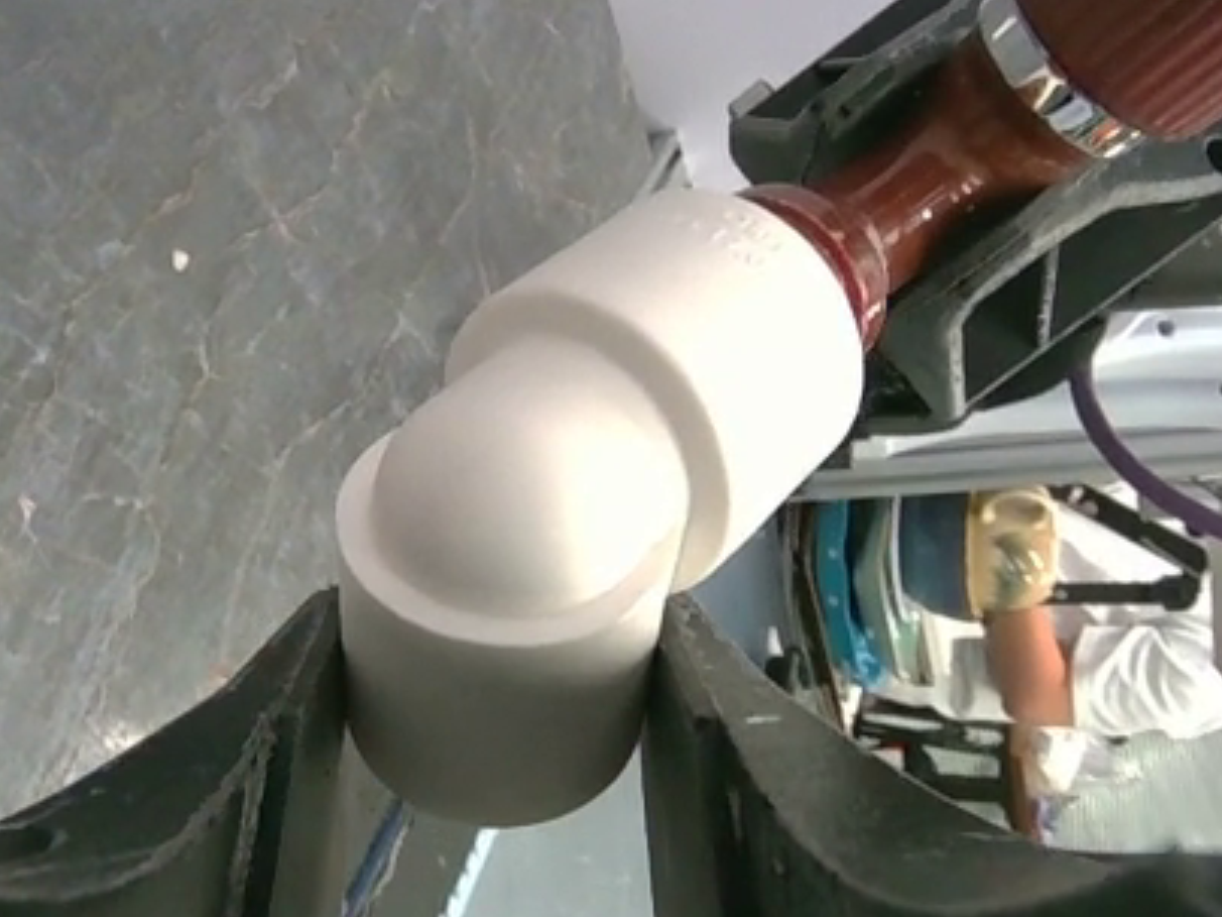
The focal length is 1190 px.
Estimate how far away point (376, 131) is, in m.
0.478
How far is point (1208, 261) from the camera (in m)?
0.303
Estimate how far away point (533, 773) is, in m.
0.118
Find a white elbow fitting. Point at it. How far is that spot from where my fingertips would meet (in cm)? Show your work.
Where the fingertips would meet: at (503, 597), depth ≈ 14.9 cm
White elbow fitting: at (642, 391), depth ≈ 12.1 cm
Ahead = object depth − fingertip depth = 12.1 − 14.9 = -2.8 cm
Right of the fingertips ≈ 1.4 cm
Down from the fingertips ≈ -2.4 cm
Total distance = √(ahead² + right² + down²) = √((-2.8)² + 1.4² + (-2.4)²) = 3.9 cm
